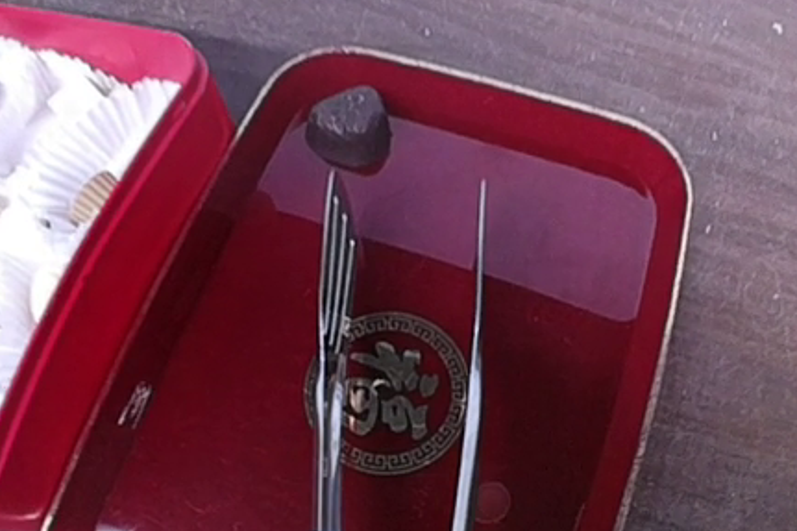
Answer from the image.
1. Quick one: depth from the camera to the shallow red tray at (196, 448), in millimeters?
196 millimeters
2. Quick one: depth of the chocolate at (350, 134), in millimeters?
233 millimeters
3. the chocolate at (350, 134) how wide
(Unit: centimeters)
3.2 centimeters
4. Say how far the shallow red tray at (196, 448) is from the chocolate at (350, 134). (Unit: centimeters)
12.7 centimeters
